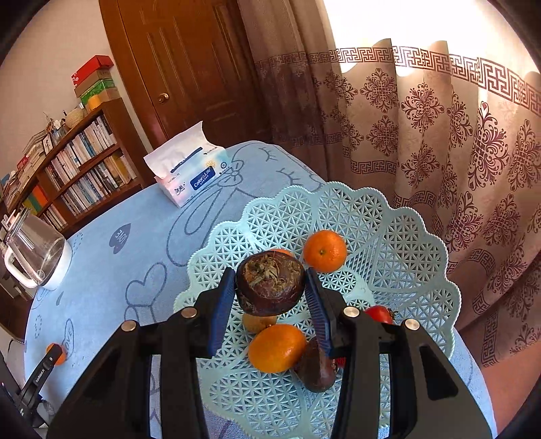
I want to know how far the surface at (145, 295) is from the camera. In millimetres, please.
221mm.
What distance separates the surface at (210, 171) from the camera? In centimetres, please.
34.8cm.
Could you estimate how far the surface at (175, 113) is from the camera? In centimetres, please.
107.4cm.
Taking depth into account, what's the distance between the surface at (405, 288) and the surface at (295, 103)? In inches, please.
35.1in.
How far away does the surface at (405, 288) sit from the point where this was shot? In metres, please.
0.141m.
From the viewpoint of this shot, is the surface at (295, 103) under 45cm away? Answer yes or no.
No.
